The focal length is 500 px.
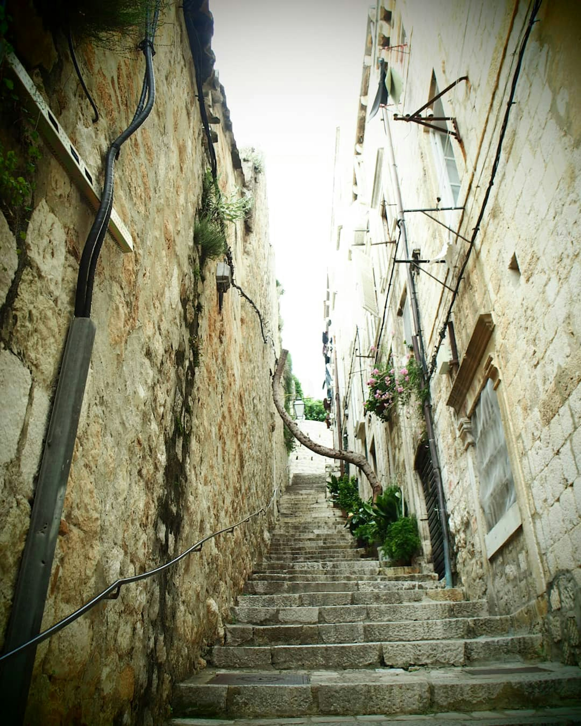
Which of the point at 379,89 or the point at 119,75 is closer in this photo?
the point at 119,75

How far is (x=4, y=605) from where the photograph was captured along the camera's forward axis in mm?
1503

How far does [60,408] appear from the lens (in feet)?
5.91

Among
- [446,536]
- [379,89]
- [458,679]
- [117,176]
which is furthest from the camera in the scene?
[379,89]

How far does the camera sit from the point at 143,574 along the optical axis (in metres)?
2.32

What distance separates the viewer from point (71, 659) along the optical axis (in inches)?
73.9

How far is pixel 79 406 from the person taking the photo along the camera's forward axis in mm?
1877

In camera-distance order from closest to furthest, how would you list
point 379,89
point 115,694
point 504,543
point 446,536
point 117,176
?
point 115,694 → point 117,176 → point 504,543 → point 446,536 → point 379,89

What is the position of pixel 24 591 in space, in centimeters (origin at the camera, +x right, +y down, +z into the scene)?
(-83, 71, 156)

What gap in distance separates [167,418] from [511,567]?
3.17 metres

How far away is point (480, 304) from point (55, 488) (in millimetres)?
4137

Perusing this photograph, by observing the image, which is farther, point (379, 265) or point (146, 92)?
point (379, 265)

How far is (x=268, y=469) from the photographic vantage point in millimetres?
9859

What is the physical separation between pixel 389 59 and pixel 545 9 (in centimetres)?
663

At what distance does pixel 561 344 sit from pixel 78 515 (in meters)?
2.95

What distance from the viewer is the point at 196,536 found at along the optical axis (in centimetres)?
380

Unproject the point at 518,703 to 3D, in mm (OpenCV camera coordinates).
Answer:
(1300, 1943, 2848)

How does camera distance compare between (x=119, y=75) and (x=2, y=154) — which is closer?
(x=2, y=154)

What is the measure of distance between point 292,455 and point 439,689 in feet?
64.2

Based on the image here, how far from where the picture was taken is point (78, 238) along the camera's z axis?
2.09 meters

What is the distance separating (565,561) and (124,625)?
273cm

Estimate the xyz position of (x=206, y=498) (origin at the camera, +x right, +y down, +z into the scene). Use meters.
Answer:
(-0.71, 1.14, 4.21)

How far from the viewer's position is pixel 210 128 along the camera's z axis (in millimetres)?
5516
